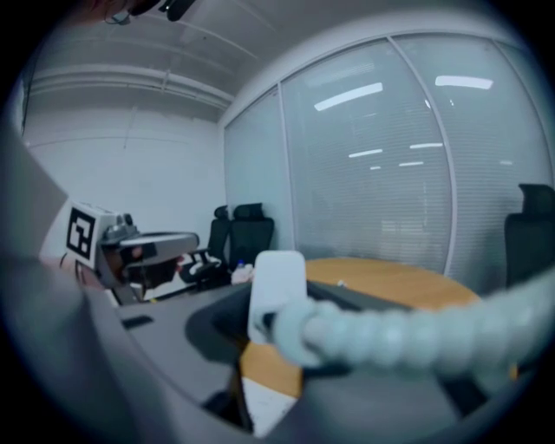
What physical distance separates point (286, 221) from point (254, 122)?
3.724ft

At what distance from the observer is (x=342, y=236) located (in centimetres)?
82.1

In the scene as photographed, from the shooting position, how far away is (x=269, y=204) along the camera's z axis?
1.23 m

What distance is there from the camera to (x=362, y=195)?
2.327 ft

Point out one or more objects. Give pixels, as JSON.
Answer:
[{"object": "strip", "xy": [264, 403]}, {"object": "charger", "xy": [277, 283]}]

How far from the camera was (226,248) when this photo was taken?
1446 millimetres

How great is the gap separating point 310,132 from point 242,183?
93.3 centimetres

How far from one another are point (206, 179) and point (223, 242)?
94.1cm

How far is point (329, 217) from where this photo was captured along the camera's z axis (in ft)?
2.86

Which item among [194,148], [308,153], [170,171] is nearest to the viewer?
[308,153]

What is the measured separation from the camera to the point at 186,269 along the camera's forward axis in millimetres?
1240

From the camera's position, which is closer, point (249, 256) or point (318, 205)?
point (318, 205)

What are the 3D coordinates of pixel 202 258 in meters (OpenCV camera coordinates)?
(-0.775, 0.407, 1.153)

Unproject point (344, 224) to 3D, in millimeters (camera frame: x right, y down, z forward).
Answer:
(424, 40, 805)

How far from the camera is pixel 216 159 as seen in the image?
1.75m

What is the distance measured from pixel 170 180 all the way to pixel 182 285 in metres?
1.41

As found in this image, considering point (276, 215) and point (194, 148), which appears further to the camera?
point (194, 148)

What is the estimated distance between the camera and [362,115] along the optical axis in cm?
61.6
